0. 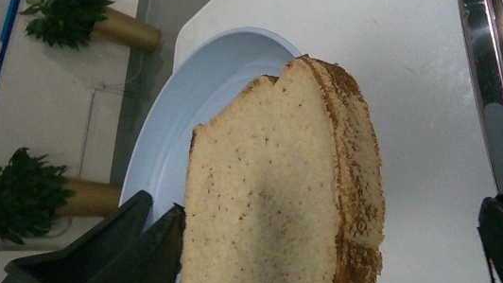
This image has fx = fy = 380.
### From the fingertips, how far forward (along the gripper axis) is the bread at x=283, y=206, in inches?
Roughly 0.4 inches

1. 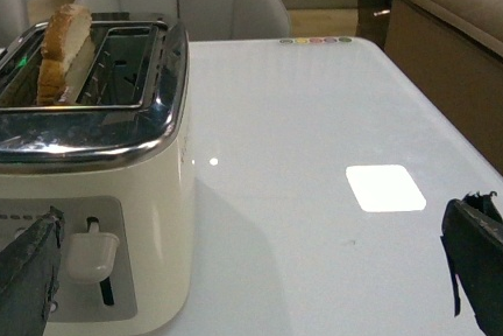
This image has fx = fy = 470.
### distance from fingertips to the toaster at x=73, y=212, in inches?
Roughly 7.2 inches

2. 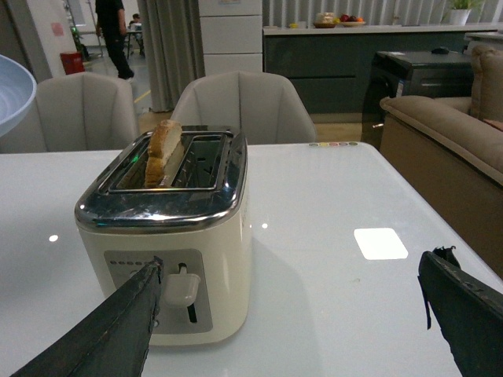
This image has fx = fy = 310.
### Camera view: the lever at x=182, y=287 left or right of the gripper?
Left

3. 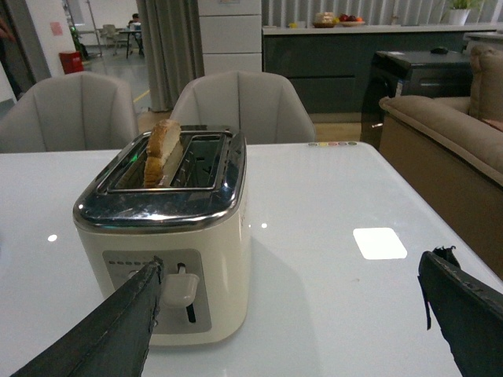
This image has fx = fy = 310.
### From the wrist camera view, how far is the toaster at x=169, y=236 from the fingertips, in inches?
Roughly 6.6 inches

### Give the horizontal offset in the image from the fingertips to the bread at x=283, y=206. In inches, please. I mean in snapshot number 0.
Left by 0.3 inches

